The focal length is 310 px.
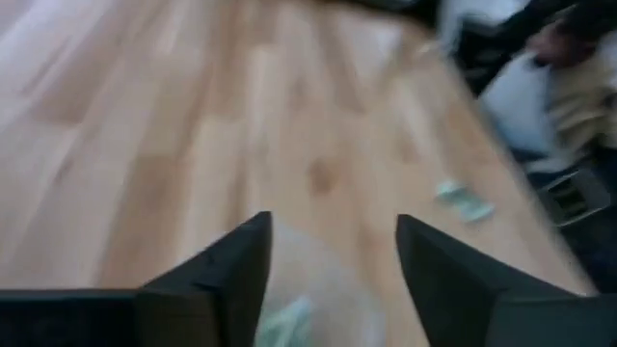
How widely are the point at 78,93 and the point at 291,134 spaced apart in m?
0.186

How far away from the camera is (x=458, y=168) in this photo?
34.7 centimetres

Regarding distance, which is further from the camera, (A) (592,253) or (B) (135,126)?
(A) (592,253)

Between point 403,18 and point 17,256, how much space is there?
61.7 cm

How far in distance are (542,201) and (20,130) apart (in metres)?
0.491

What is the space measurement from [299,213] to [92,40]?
0.889 ft

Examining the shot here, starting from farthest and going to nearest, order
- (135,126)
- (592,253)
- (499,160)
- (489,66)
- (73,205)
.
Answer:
(489,66)
(499,160)
(592,253)
(135,126)
(73,205)

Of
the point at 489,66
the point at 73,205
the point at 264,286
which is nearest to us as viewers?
the point at 264,286

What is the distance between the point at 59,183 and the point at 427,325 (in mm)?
244

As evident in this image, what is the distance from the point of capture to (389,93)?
1.315 ft

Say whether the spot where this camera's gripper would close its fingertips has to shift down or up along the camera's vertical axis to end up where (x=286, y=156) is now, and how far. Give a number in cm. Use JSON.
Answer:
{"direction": "up", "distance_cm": 3.7}

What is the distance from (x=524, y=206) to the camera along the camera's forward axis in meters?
0.339

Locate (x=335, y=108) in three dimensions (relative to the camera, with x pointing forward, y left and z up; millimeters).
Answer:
(351, -28, 76)

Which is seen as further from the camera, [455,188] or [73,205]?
[455,188]

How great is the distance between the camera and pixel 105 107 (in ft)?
0.861

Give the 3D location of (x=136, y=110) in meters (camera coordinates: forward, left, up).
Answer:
(0.270, 0.152, 0.057)

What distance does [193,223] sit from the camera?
0.733ft

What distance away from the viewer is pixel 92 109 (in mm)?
257

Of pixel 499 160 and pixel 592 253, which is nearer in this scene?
pixel 592 253

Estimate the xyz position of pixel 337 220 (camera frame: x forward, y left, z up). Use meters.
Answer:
(0.261, -0.022, -0.037)

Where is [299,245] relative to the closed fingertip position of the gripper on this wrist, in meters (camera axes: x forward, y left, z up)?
(0.127, 0.019, -0.034)

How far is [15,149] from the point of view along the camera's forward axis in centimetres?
21.8

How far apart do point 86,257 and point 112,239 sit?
1.7 centimetres

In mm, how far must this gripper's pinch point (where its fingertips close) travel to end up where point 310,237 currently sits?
137

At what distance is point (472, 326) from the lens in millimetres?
66

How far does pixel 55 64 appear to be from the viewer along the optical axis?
0.275 metres

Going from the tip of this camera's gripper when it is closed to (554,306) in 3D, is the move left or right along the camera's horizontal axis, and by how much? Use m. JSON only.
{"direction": "right", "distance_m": 0.027}
